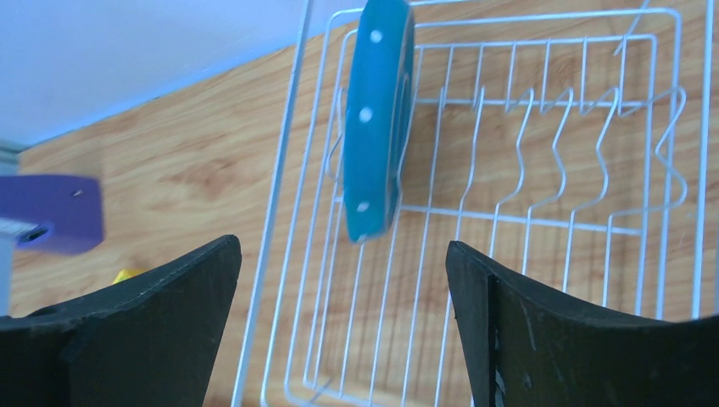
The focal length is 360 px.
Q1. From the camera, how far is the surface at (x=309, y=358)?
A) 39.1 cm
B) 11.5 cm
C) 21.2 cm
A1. A

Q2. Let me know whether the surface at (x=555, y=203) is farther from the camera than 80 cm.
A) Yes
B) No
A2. B

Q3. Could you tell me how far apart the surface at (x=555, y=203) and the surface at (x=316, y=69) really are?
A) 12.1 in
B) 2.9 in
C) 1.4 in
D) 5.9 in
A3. A

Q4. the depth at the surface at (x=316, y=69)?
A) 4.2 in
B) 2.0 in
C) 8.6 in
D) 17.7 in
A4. D

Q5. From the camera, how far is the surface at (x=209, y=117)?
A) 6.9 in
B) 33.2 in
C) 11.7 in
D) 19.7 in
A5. D

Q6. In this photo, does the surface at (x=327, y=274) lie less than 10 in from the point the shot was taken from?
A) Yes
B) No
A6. B

